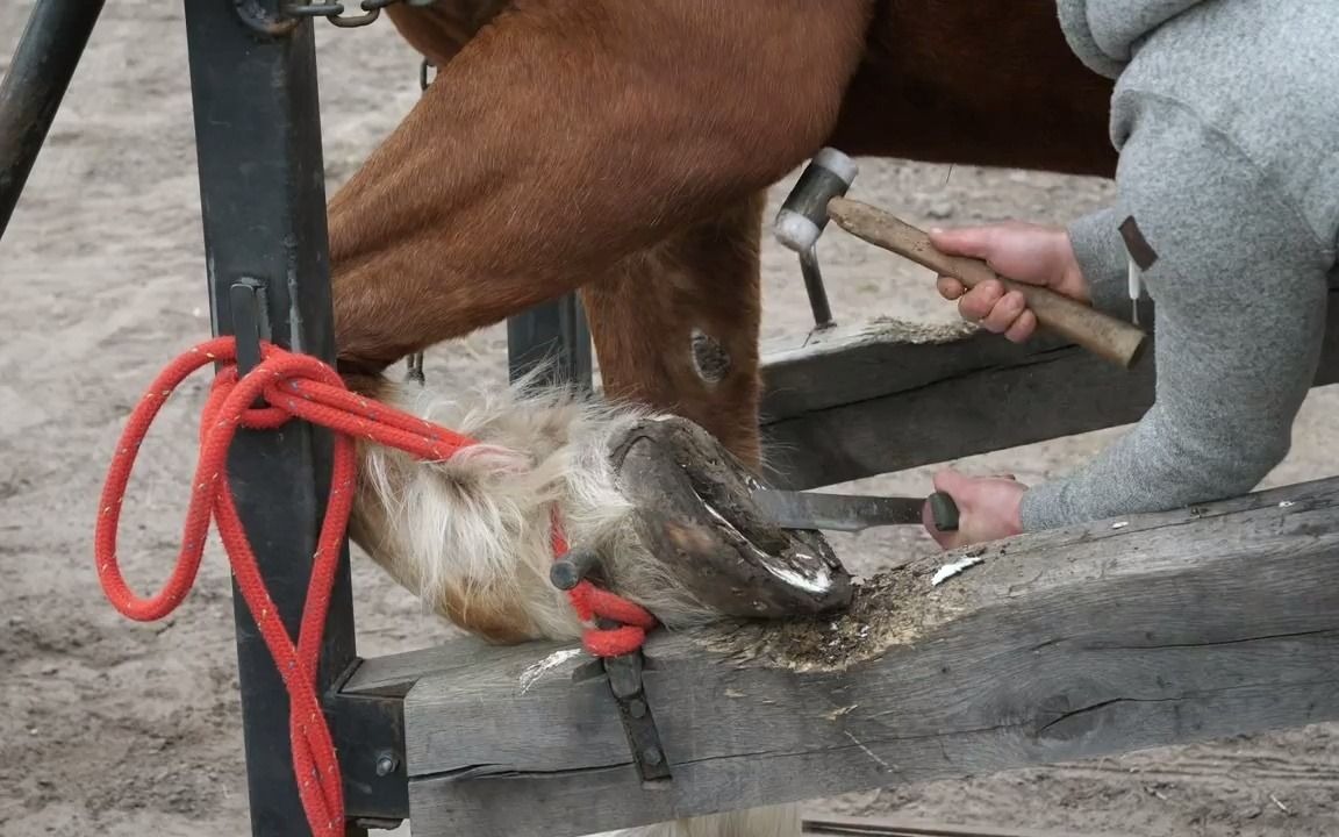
**How far into the scene is the spot at [883, 615], counting from the camera (m)? Answer in a sentence.**
The depth of the spot at [883, 615] is 1.92 meters.

**How far into the scene is the hammer located at [919, 250], counting from the camera (m)? Answer in a sentence.**
The depth of the hammer located at [919, 250] is 2.12 meters.

**How far into the scene is the spot at [699, 513], counting from the camera (m)? Answer in a sentence.**
The depth of the spot at [699, 513] is 1.88 meters.

